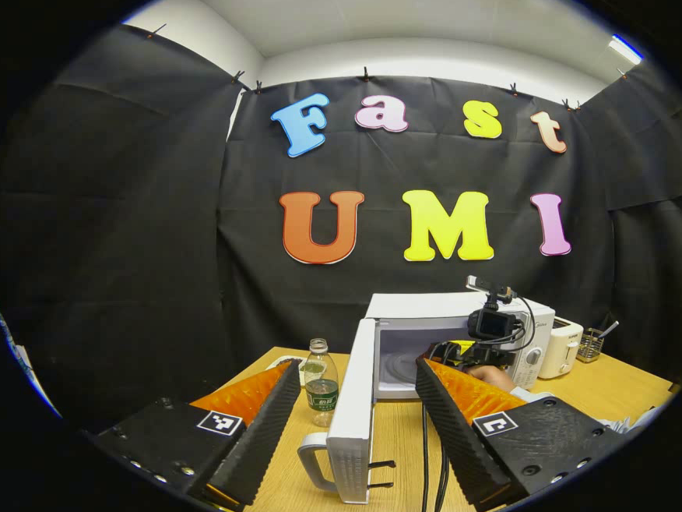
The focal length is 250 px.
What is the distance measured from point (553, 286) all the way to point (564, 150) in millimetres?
747

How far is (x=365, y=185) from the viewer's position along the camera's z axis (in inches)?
35.05

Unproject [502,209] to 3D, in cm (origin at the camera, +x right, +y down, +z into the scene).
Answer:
(62.0, -20.7, 80.0)

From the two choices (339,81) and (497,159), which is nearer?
(497,159)

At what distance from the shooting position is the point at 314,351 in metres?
0.37

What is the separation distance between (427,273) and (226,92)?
1.22 m

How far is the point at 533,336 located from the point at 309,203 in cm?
82.5

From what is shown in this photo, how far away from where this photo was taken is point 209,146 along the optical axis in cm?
78.0

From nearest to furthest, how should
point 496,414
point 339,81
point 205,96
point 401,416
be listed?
1. point 496,414
2. point 401,416
3. point 205,96
4. point 339,81

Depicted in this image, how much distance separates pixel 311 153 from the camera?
0.91m

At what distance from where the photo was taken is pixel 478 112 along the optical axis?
82.4 cm

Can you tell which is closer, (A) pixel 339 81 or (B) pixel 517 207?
(B) pixel 517 207

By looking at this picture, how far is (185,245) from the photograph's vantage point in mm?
723

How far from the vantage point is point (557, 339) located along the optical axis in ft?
1.25

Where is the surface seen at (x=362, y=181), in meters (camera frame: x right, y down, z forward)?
(0.077, -0.315, 0.892)

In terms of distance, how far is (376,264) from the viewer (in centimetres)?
85.7

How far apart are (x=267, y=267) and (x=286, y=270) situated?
70 millimetres
